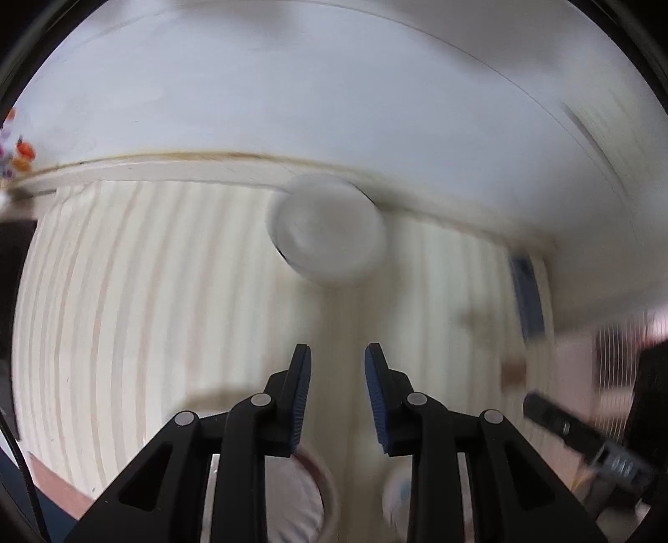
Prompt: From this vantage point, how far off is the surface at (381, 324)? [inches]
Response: 11.4

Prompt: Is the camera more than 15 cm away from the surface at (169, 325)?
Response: Yes

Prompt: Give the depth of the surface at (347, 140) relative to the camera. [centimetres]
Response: 25.1

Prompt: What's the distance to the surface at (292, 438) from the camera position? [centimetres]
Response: 6.6

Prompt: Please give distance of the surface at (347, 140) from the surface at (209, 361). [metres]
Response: 0.279

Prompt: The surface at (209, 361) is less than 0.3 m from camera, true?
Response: Yes

